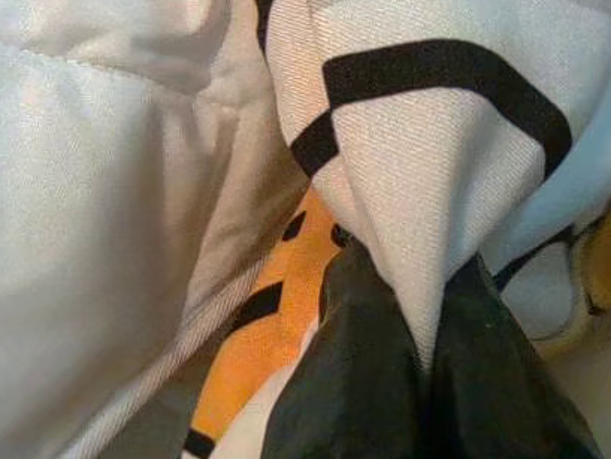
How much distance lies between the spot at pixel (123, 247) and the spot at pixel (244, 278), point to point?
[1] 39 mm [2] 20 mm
[1] 39 mm
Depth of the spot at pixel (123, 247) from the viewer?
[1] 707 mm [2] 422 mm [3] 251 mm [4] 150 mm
[4] 150 mm
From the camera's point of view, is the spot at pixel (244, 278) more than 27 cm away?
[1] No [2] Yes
[1] No
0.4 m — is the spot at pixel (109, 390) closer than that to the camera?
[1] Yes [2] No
[1] Yes
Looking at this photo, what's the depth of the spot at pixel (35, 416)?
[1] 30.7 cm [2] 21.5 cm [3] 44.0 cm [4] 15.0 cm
[4] 15.0 cm
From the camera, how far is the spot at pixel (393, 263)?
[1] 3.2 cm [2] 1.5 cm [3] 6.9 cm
[3] 6.9 cm
